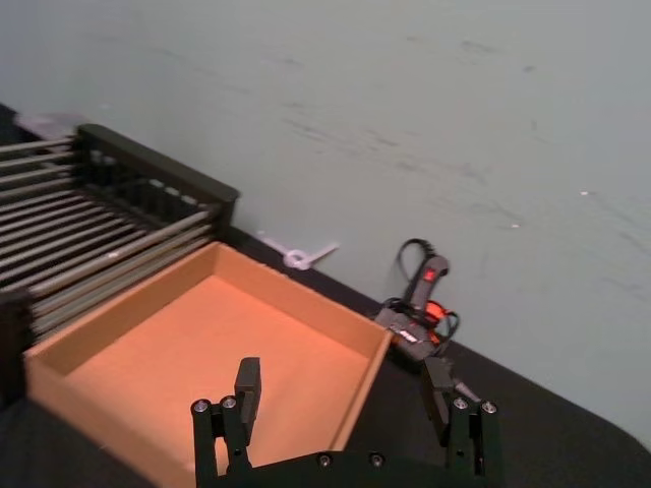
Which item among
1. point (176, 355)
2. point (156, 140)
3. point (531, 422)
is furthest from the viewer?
point (156, 140)

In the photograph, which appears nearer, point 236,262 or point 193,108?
point 236,262

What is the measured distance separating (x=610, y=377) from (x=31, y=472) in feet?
1.58

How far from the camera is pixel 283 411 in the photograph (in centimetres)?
31.5

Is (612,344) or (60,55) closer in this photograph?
(612,344)

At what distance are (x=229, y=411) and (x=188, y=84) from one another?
1.470 feet

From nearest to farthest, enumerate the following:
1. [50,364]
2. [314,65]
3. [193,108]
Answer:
[50,364] < [314,65] < [193,108]

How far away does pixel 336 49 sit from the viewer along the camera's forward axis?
398mm

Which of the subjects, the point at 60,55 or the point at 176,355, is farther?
the point at 60,55

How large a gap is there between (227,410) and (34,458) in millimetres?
173

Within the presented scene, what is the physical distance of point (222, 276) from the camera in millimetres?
427

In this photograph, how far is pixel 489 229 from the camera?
39.4 cm

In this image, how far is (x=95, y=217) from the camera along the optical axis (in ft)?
1.46

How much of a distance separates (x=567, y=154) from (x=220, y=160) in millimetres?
381

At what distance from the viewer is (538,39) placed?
327 millimetres

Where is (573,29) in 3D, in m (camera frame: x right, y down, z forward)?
(0.195, -0.175, 0.316)

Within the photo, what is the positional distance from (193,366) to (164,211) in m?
0.19

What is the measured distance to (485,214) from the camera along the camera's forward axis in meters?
0.39

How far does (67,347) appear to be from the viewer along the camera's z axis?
274 mm

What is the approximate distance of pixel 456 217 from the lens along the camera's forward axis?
1.324ft

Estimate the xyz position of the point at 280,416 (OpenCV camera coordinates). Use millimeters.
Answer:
(-37, 129, 309)

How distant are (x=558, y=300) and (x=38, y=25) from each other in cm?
75.7

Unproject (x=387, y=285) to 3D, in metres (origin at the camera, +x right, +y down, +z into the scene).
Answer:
(0.068, 0.041, 0.463)
